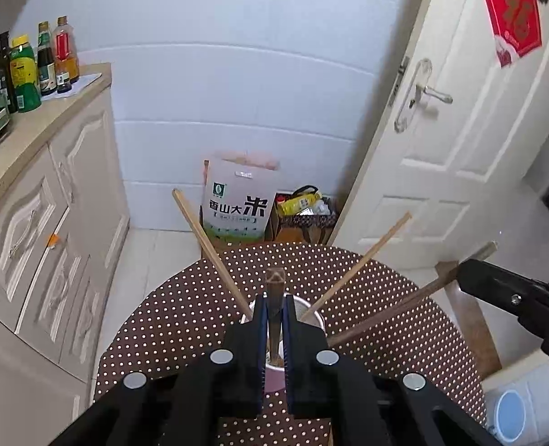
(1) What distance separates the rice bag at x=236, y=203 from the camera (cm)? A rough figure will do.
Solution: About 95 centimeters.
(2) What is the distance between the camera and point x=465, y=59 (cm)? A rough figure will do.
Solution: About 55 centimeters.
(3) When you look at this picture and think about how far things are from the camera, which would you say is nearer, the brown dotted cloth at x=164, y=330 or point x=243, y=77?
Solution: The brown dotted cloth at x=164, y=330.
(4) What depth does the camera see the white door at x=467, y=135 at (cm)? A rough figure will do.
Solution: About 75 centimeters.
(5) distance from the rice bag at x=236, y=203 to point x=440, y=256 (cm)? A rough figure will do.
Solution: About 110 centimeters.
